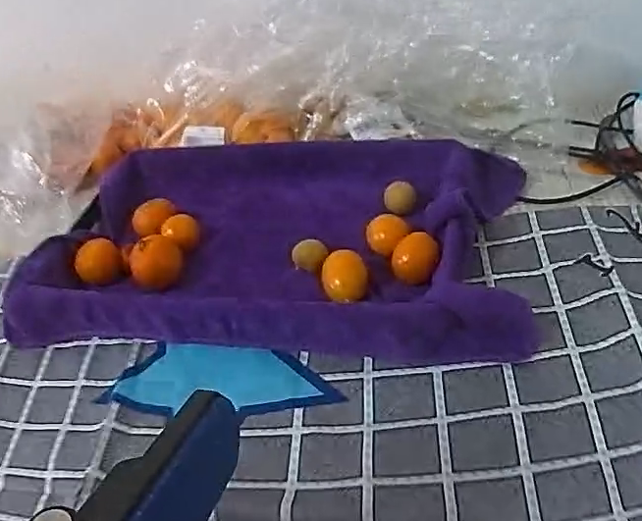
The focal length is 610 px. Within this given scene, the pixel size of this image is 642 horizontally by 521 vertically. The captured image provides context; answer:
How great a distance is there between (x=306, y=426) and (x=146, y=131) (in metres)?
0.407

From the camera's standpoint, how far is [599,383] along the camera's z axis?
0.323m

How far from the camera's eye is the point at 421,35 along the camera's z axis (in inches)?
21.52

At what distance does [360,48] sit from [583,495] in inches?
18.34

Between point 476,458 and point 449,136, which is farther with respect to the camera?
point 449,136

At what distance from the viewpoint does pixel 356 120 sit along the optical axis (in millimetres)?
554

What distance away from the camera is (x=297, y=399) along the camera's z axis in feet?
1.217

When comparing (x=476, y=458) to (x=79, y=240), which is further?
(x=79, y=240)

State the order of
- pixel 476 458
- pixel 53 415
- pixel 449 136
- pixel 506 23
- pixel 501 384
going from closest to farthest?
1. pixel 476 458
2. pixel 501 384
3. pixel 53 415
4. pixel 506 23
5. pixel 449 136

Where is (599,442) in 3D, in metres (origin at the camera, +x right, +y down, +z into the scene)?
(0.146, 0.102, 0.295)

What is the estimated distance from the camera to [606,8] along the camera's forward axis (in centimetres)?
55.0

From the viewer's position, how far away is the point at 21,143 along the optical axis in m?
0.589

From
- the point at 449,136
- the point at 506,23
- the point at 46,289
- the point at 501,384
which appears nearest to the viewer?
the point at 501,384

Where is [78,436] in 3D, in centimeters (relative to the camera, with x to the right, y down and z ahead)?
(-16.8, 11.5, 37.4)

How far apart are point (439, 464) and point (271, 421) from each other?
106 millimetres

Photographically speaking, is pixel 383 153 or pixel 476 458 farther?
pixel 383 153

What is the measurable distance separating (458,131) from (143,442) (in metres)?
0.387

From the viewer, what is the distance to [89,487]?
0.336m

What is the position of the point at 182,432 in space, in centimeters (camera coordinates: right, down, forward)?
(-2.5, 2.9, 10.1)

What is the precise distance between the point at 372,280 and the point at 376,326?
0.218ft

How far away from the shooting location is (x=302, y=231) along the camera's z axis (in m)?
0.496

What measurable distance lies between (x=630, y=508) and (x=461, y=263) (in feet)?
0.638

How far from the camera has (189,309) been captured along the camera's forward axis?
1.325 ft
